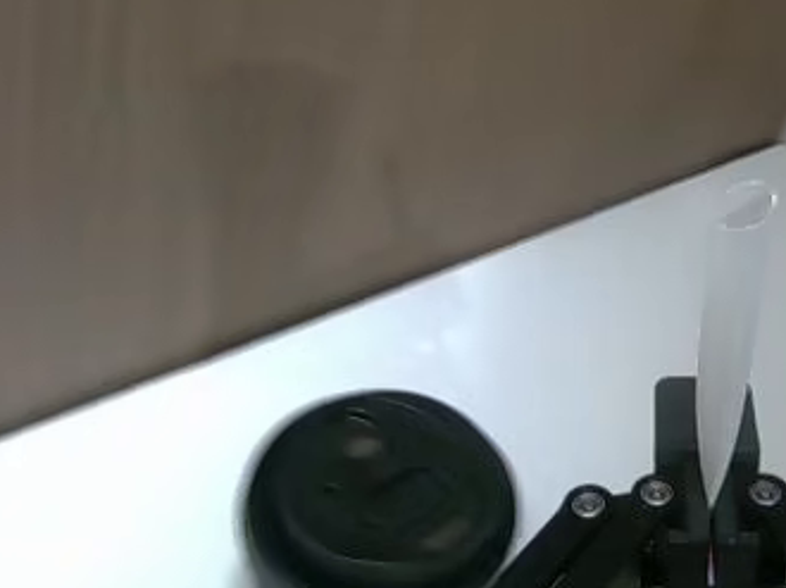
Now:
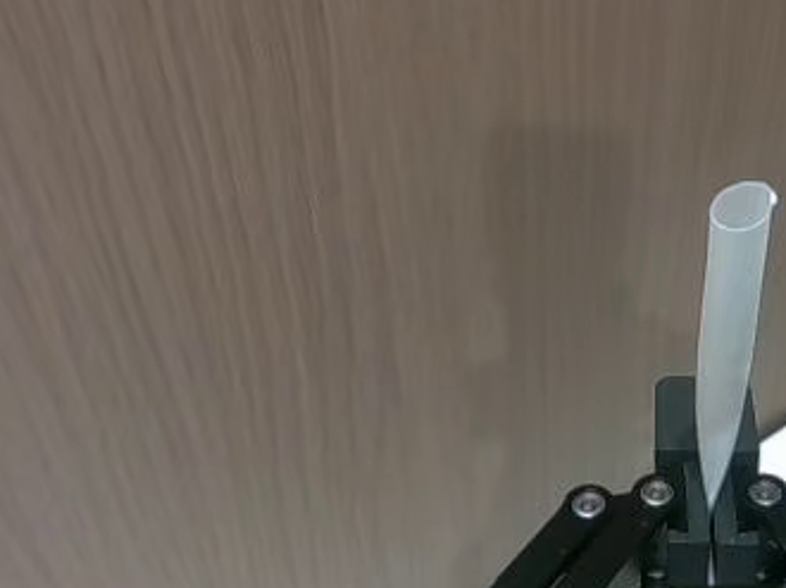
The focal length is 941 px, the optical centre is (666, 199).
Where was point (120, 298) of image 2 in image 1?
out of view
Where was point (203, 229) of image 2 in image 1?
out of view
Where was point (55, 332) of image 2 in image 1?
out of view
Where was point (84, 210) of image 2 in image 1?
out of view
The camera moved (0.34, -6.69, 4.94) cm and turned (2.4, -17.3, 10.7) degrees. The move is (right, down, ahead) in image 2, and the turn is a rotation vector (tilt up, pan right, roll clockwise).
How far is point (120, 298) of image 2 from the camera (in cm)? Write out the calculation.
Match in image 1: out of view, so can't triangulate
Depth by eye ≈ 22.8 cm
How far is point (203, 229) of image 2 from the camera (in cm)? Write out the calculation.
Match in image 1: out of view, so can't triangulate
Depth by eye ≈ 23.5 cm
